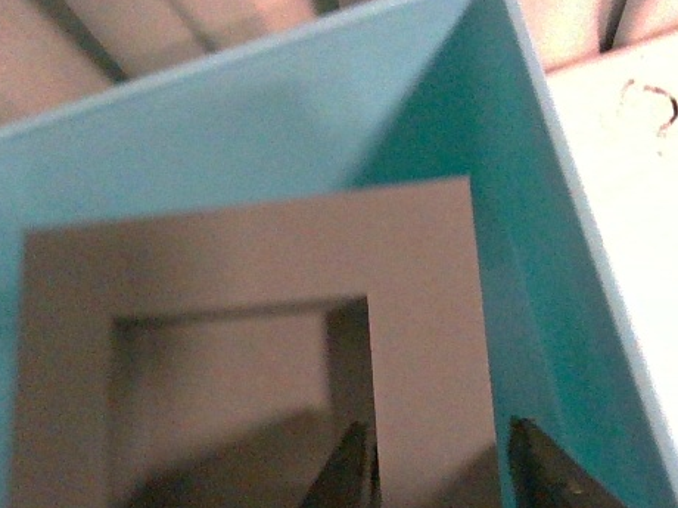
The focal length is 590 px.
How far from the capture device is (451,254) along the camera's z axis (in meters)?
0.097

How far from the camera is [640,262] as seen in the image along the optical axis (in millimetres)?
229

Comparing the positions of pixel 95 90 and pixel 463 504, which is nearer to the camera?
pixel 463 504

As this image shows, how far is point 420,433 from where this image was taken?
89mm

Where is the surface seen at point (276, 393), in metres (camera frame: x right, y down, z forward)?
(-0.012, 0.026, 0.108)

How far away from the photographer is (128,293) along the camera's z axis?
10.4cm

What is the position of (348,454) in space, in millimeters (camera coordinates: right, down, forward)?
(1, 30, 87)

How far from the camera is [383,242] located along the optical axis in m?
0.100

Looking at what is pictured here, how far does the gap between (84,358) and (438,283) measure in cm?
6.2

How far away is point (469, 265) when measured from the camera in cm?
9.6

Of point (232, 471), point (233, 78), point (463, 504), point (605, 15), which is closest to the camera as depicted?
point (463, 504)

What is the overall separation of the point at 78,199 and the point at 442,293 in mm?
176

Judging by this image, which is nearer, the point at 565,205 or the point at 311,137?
the point at 565,205

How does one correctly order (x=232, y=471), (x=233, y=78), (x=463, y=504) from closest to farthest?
(x=463, y=504)
(x=232, y=471)
(x=233, y=78)

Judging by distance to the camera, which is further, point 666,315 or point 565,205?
point 666,315

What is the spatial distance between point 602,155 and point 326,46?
13.9cm

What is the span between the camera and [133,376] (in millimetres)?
108

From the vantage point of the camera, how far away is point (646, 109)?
0.257 m

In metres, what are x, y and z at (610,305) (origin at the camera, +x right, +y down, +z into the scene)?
(0.057, 0.011, 0.120)

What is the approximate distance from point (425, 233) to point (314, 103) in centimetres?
11.3

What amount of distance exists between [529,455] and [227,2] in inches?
6.70

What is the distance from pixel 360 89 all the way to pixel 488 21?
0.046 m

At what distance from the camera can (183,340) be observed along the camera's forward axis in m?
0.111
